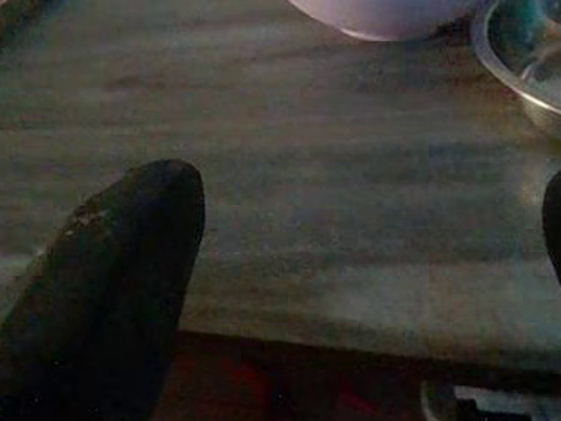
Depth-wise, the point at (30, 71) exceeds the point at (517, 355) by 0.160m.
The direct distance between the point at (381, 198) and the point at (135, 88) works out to 0.141m.
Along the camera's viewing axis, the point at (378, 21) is 0.246m out.
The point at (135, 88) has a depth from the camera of 0.280m.
